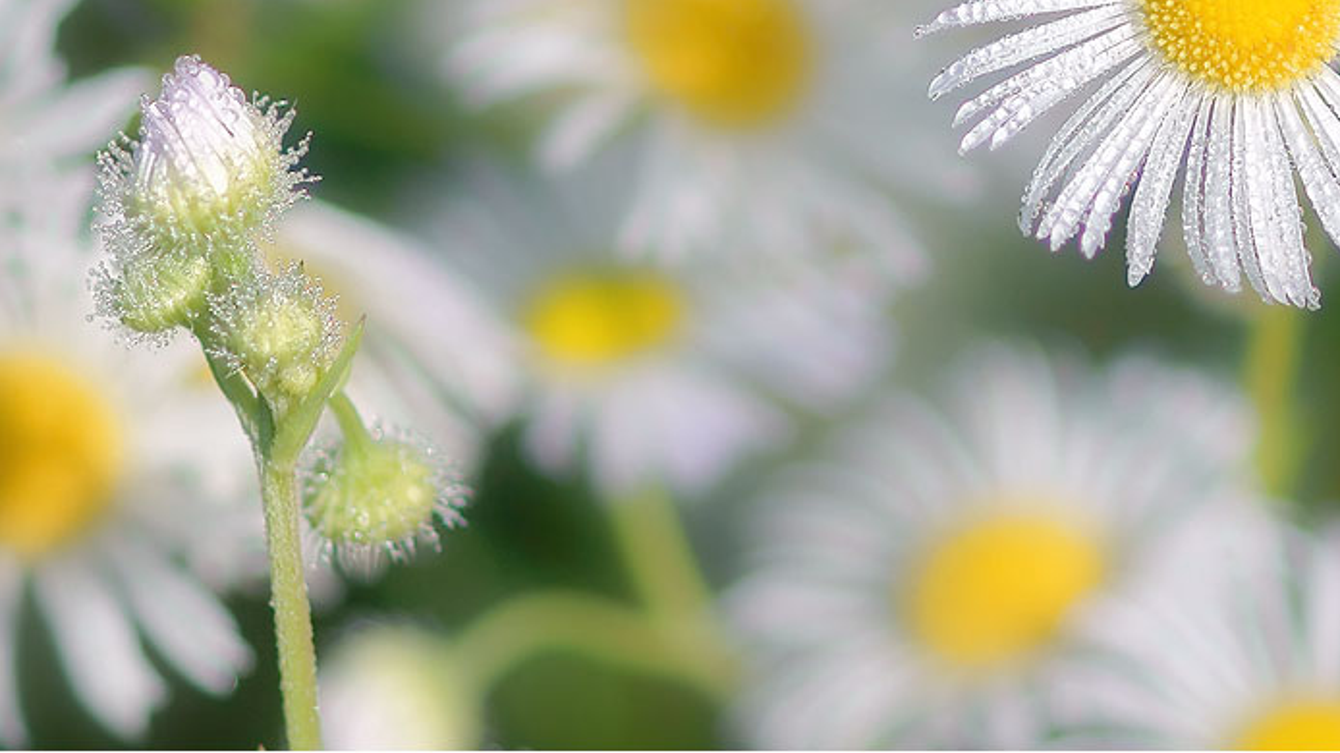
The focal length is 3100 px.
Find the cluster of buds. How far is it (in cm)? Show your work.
Position in the image: (255, 307)
Endpoints: (143, 99), (398, 555)
Size in the image = sqrt((398 - 143)^2 + (555 - 99)^2) = 522 px
Physical size ≈ 1.6 cm
Depth = focal length * physical size / size in the image = 3100 * 1.6 / 522 = 9.5 cm
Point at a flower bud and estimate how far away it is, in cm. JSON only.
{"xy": [199, 165], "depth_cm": 9.7}
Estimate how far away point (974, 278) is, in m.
0.155
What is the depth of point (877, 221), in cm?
14.1
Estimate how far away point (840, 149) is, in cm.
14.1
